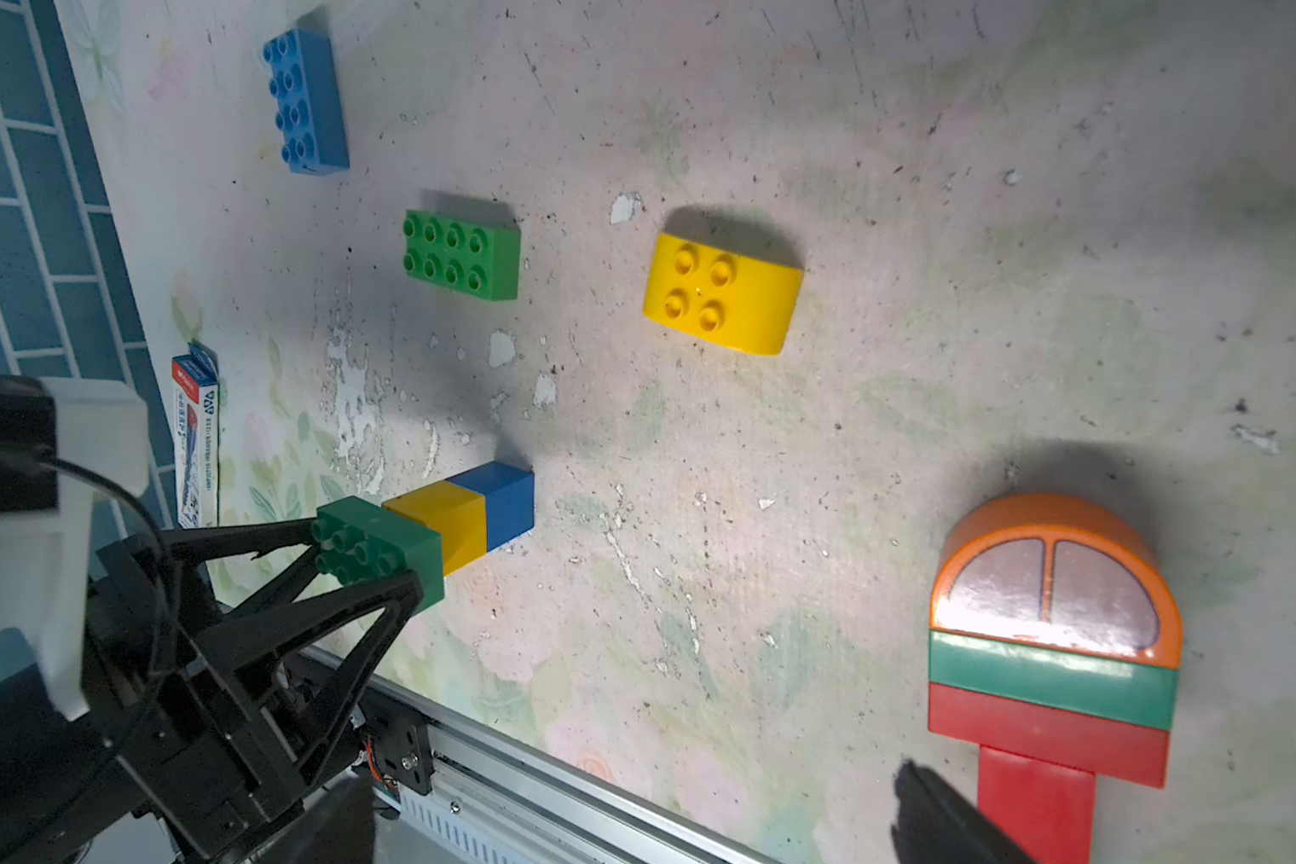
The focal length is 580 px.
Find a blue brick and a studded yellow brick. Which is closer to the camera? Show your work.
Blue brick: at (297, 54), depth ≈ 32.6 cm
Studded yellow brick: at (718, 295), depth ≈ 22.1 cm
Depths: 22.1 < 32.6
Answer: studded yellow brick
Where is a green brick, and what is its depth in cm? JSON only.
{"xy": [462, 256], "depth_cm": 28.9}
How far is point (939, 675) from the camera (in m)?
0.20
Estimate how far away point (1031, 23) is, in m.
0.17
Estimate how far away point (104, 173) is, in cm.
55.5
